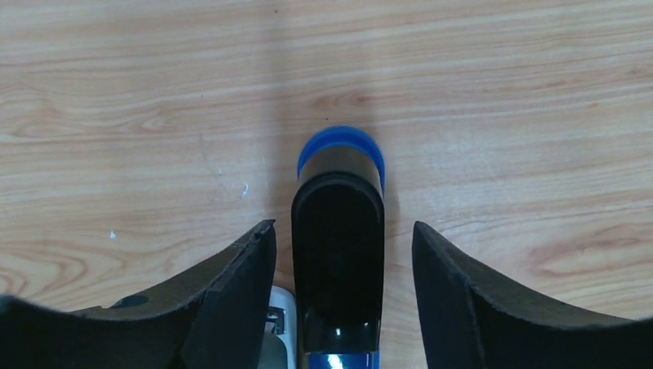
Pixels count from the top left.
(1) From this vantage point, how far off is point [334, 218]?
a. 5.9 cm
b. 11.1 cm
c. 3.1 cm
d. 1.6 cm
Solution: b
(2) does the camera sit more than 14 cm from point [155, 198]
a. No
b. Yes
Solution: b
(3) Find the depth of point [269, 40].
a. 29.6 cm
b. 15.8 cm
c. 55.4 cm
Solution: b
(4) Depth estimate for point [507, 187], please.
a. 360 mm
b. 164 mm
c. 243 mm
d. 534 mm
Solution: b
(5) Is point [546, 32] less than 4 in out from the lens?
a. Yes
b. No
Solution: b
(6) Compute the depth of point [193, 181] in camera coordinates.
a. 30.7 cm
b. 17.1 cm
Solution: b
